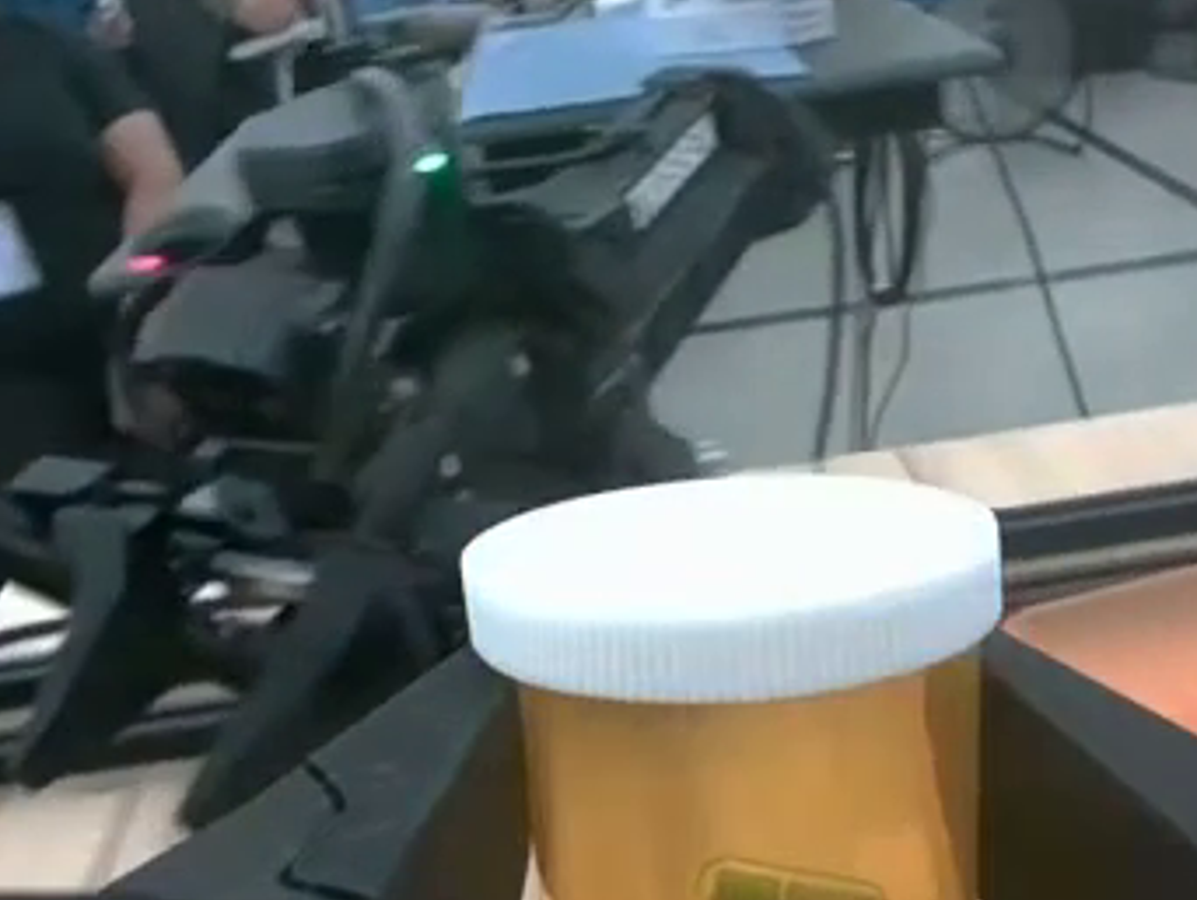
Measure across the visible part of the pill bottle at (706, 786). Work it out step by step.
Actual span ≈ 3.5 cm
Opposite edges: (530, 786), (974, 786)
Span in the image = 974 − 530 = 444 px
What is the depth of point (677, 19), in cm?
108.0
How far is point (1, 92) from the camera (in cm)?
131.6
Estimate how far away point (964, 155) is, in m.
4.05
